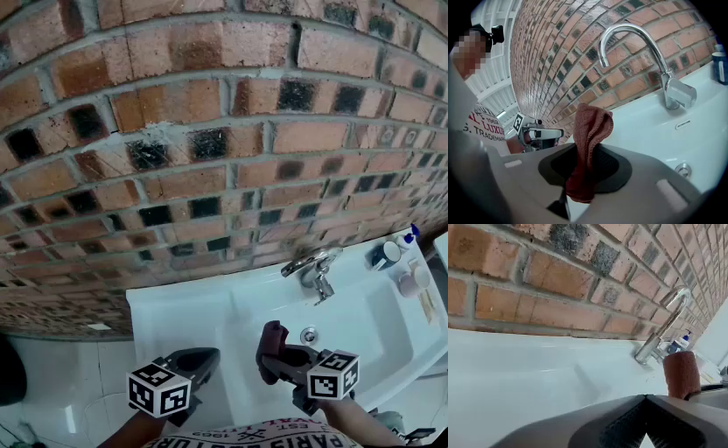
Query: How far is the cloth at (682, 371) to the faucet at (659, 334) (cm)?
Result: 23.8
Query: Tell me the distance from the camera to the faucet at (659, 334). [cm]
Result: 35.8
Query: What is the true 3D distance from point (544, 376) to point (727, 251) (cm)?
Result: 93.0
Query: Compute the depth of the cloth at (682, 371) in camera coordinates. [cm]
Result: 14.4
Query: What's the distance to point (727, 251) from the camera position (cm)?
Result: 37.0
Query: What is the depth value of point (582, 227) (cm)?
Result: 17.0
